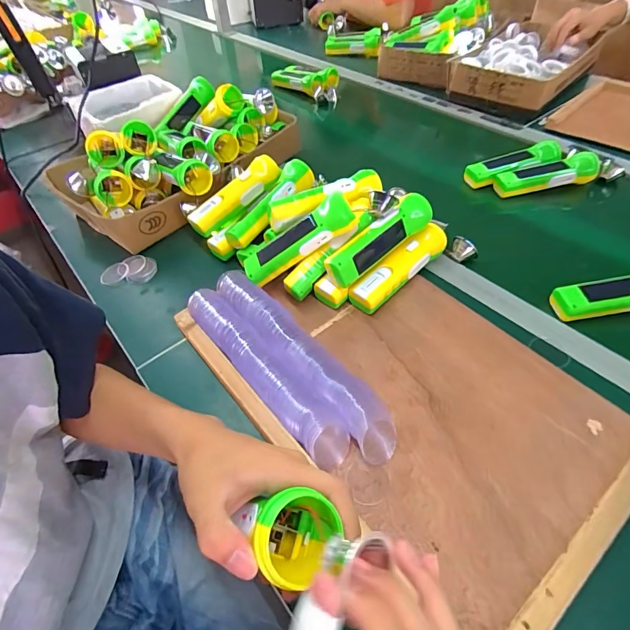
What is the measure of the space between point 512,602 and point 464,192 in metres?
0.620

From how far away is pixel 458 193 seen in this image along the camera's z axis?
0.723 meters

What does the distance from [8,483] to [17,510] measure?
2.1 cm

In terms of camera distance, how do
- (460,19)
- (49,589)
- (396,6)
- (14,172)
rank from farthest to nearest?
(396,6), (460,19), (14,172), (49,589)

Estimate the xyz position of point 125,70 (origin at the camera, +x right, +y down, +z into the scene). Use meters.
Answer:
(-0.417, -0.538, 0.855)

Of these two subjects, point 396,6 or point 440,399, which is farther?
point 396,6

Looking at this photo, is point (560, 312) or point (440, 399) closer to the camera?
point (440, 399)

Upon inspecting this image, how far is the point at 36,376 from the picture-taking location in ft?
0.970

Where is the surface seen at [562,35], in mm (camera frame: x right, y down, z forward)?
(600, -678, 940)

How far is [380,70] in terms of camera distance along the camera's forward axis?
41.16 inches

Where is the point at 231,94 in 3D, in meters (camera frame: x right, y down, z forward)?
(-0.152, -0.403, 0.709)

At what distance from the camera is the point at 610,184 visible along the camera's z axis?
687 mm

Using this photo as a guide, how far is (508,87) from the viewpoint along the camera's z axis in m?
0.816

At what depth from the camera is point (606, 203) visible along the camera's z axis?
700mm

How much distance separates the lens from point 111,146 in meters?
0.632

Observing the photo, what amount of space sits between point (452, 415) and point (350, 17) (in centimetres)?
144.1

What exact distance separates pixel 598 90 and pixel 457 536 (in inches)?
41.66

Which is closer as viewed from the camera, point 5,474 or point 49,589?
point 5,474

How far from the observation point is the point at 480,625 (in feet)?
0.981

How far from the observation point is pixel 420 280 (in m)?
0.532

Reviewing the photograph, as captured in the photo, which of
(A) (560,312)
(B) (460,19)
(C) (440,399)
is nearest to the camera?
(C) (440,399)

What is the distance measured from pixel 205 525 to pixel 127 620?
0.978 feet

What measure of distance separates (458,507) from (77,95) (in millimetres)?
1039
